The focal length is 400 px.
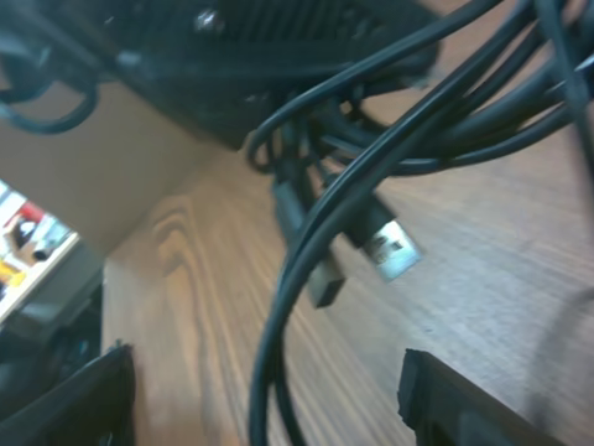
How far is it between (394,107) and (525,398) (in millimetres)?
347

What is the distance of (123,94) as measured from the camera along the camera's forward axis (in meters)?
0.749

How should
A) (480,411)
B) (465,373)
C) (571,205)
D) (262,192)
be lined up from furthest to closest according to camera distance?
1. (262,192)
2. (571,205)
3. (465,373)
4. (480,411)

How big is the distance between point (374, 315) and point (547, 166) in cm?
16.2

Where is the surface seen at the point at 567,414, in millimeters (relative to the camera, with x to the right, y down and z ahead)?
(129, 91, 198)

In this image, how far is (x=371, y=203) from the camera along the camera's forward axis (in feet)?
0.346

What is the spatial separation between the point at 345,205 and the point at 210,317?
380 millimetres

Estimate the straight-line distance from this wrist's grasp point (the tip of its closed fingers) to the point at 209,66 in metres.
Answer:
0.082

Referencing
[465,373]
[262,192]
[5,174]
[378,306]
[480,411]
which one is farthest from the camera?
[5,174]

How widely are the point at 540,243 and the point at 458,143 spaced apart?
0.206 meters

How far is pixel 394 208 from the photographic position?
0.367m

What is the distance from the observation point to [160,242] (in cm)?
69.7

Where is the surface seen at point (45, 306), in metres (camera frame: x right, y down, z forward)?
(-1.267, 0.421, 1.935)

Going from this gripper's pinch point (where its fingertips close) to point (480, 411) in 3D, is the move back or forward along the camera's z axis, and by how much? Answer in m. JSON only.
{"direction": "back", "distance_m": 0.029}

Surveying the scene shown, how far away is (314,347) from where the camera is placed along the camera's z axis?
1.057ft

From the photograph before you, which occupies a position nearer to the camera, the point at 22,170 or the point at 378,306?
the point at 378,306

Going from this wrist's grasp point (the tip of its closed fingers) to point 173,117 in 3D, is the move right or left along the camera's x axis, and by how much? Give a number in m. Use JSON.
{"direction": "left", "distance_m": 0.038}

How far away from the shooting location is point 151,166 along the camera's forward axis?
0.821 metres

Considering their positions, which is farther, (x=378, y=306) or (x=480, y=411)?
(x=378, y=306)

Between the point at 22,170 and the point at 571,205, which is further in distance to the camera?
the point at 22,170

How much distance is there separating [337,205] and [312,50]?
1.83 inches

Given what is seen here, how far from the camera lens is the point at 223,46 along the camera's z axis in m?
0.112

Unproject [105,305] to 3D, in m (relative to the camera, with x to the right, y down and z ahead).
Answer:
(-0.332, 0.143, 0.676)

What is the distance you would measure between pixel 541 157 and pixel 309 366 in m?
0.231

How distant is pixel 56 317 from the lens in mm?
1977

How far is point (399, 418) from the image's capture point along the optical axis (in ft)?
0.806

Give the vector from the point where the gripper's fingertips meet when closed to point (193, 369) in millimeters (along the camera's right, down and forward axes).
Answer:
(-100, 115, 309)
